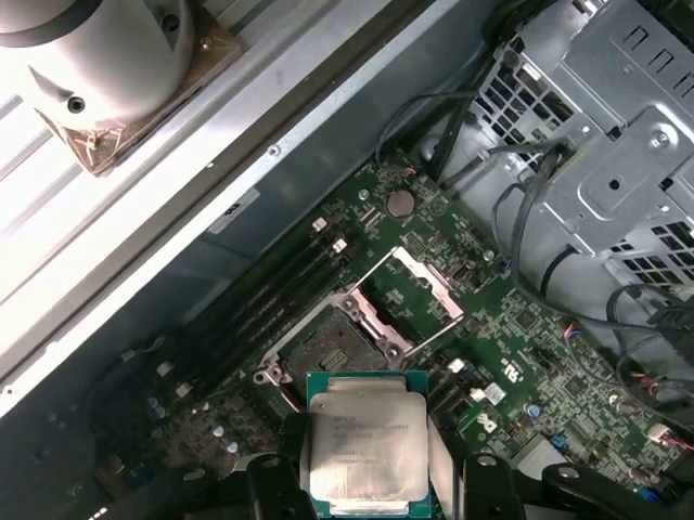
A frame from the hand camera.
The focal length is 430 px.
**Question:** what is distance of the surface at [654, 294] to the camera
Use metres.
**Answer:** ~0.314 m

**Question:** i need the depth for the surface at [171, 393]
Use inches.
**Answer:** ~12.2 in

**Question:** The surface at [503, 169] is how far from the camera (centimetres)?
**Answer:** ~33.2 cm

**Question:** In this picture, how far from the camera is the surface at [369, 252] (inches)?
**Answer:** ~12.4 in

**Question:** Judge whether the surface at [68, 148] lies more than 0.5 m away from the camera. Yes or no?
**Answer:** no

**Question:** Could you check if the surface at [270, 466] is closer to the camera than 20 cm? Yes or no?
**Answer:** yes

